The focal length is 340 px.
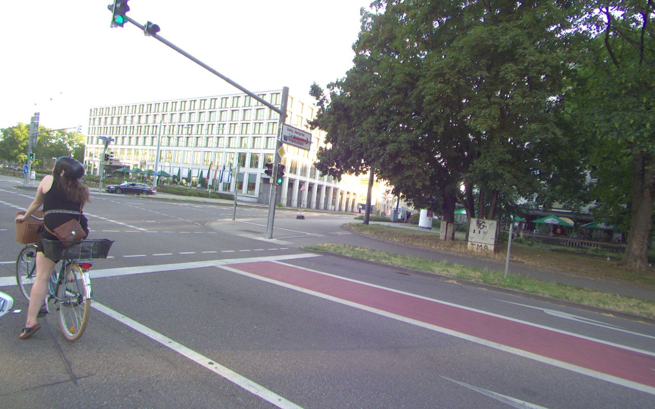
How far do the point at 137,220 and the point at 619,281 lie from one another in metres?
19.4

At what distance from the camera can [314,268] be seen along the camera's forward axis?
9.14m

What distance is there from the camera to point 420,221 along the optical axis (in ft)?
139

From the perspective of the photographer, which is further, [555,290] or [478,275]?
[478,275]

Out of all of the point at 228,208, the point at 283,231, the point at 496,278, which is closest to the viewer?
the point at 496,278

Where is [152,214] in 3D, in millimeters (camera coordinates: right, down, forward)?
(-9550, 44, 18235)

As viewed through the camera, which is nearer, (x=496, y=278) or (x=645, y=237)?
(x=496, y=278)

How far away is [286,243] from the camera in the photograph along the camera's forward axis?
14.0 m

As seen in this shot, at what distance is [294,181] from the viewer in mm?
74912

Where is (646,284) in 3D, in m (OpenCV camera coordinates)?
(11.43, 2.45, 12.10)

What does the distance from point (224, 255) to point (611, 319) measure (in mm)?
9424

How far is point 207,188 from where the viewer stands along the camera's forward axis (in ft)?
242

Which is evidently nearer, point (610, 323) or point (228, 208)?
point (610, 323)

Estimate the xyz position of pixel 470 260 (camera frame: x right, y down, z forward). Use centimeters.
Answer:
(603, 193, 1430)

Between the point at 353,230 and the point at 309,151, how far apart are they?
6.99m

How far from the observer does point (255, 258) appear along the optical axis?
9513 millimetres

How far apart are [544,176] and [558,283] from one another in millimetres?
5946

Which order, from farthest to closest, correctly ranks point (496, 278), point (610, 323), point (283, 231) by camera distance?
point (283, 231) → point (496, 278) → point (610, 323)

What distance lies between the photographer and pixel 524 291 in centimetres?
905

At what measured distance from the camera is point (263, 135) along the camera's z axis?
7035 cm

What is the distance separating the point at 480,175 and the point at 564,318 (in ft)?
22.5

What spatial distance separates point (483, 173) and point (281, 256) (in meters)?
8.14

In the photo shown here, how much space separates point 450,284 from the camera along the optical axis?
370 inches
